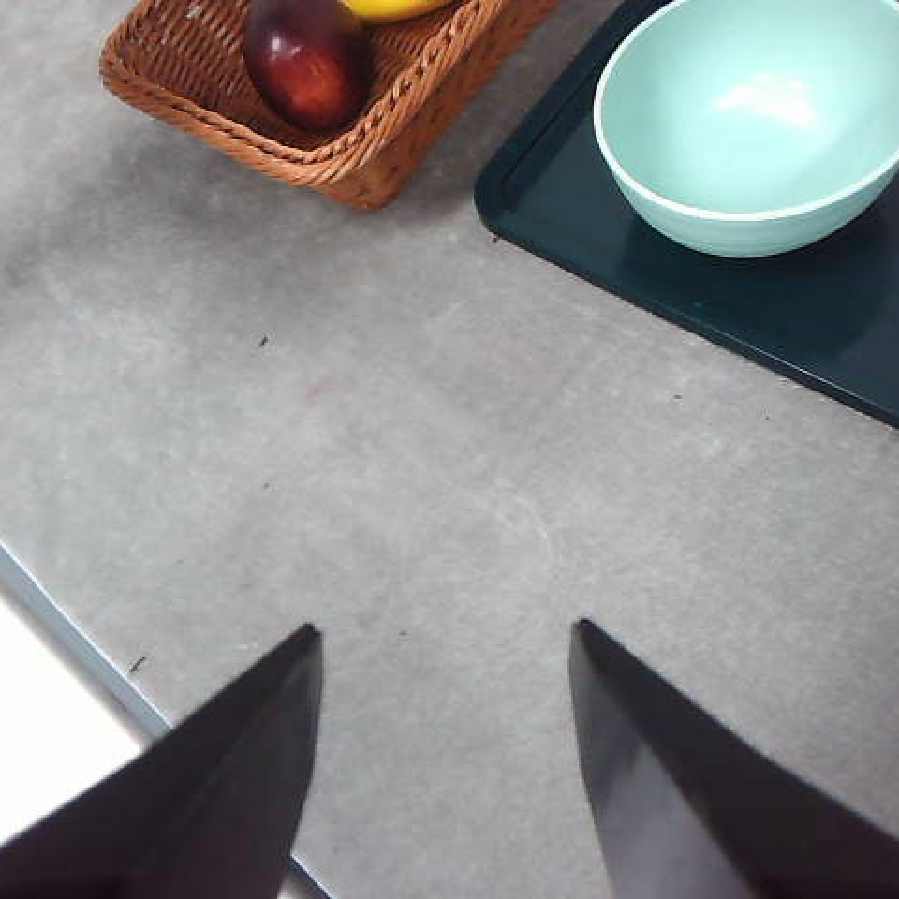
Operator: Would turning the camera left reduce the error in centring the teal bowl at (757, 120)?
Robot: no
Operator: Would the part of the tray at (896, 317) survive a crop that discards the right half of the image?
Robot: no
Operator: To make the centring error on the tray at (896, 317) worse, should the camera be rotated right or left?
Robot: left
